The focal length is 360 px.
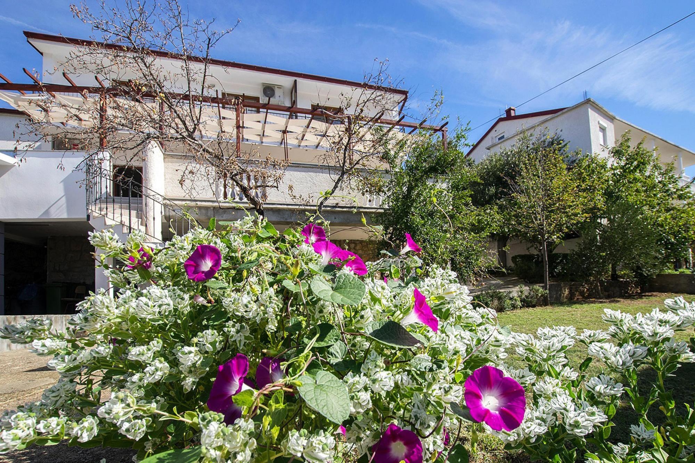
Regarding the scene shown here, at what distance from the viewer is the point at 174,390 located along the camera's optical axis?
1068 mm

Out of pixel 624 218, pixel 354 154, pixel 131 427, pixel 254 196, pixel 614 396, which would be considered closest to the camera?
pixel 131 427

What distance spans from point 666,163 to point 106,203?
700 inches

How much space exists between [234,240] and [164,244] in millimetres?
451

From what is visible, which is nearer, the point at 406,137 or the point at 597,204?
the point at 406,137

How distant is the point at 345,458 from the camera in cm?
170

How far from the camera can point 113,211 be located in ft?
22.9

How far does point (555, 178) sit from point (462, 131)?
12.9ft

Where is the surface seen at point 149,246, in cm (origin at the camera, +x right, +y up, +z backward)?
(-73, -5, -133)

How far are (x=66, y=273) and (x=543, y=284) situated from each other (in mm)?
13568

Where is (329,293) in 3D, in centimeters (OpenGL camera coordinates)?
(-5, -16, -92)

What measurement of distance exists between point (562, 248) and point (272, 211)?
13.0 m

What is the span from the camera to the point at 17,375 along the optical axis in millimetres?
3328

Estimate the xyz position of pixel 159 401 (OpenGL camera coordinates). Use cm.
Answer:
(-49, -44, -93)

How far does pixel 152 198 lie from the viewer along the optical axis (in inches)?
251

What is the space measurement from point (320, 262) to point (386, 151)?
6675 millimetres

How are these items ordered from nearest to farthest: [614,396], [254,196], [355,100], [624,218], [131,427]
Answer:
[131,427] < [614,396] < [254,196] < [624,218] < [355,100]

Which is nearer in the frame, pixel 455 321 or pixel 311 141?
pixel 455 321

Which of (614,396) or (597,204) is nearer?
(614,396)

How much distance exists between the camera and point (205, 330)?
0.94 m

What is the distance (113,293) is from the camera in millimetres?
1249

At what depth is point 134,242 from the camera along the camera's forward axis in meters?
1.17

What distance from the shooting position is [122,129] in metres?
5.52
